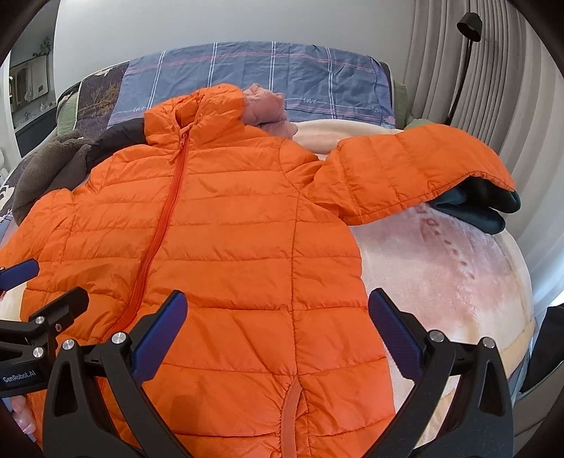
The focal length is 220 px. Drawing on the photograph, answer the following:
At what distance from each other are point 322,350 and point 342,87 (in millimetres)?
1169

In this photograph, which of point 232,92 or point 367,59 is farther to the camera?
point 367,59

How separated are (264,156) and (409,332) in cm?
31.9

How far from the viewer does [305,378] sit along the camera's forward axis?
12.7 cm

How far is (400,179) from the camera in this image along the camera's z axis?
0.761 feet

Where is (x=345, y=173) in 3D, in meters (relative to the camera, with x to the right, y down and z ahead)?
(0.084, -0.073, 0.268)

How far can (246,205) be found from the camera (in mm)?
266

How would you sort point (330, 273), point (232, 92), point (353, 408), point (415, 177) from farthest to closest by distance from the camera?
point (232, 92), point (415, 177), point (330, 273), point (353, 408)

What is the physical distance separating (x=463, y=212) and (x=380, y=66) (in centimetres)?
111.0

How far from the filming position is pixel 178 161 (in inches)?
12.72

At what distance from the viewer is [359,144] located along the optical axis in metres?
0.294

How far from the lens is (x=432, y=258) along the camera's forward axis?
25.0cm

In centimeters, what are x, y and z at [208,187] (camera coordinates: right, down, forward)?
(-10.2, -6.0, 29.3)

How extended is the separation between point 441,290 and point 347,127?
0.625 metres

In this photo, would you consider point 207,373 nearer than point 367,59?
Yes

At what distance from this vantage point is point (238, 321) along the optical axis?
153mm

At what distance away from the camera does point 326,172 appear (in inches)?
11.27
